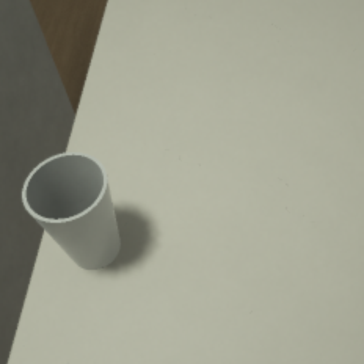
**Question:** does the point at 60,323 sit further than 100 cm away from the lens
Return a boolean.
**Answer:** False

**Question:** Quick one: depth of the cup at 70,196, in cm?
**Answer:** 47.6

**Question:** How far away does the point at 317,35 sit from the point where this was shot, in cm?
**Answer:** 64.8

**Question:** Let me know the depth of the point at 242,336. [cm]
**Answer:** 44.1

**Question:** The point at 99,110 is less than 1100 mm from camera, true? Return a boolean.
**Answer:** True

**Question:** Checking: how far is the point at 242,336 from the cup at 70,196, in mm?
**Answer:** 195

